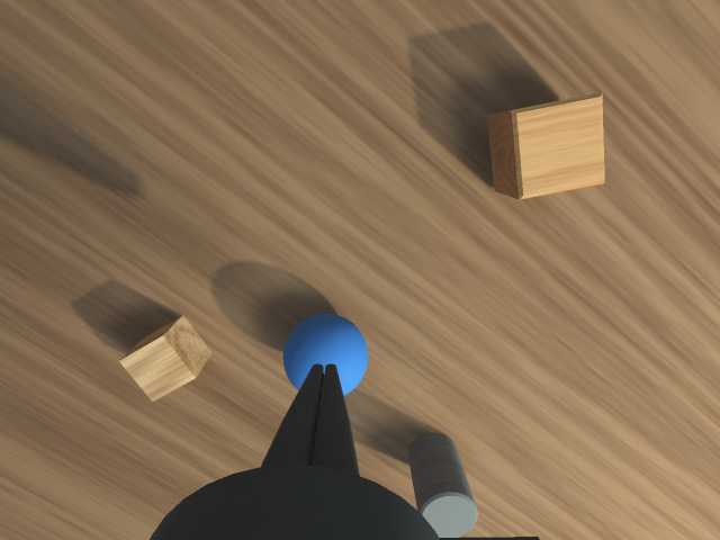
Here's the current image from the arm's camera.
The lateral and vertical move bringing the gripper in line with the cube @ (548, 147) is 8 cm to the right and 8 cm up.
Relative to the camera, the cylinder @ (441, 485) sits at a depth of 20 cm.
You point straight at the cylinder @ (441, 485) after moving 5 cm to the right and 8 cm down.
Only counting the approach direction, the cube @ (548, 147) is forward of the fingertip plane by 3 cm.
